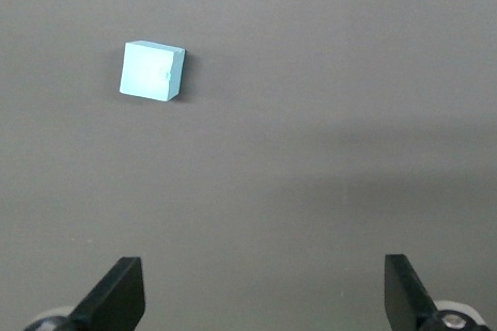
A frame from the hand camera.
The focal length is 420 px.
sideways offset of the blue block from fingertips = 15.7 cm to the left
Camera frame vertical offset sign from the tool axis for the blue block = Up
fingertip plane to the blue block = 34.1 cm
